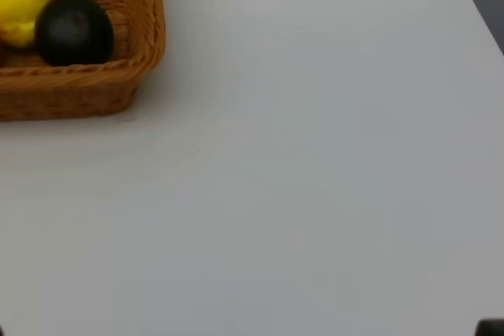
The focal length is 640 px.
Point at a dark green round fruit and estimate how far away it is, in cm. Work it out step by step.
Pixel: (74, 29)
Edges: (35, 30), (112, 30)
Apparent size = 112 - 35 = 77 px
Physical size ≈ 6.1 cm
Distance from the camera = focal length · physical size / apparent size = 640 · 6.1 / 77 = 50.7 cm
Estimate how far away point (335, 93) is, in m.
0.551
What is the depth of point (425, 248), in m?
0.442
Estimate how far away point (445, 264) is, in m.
0.433
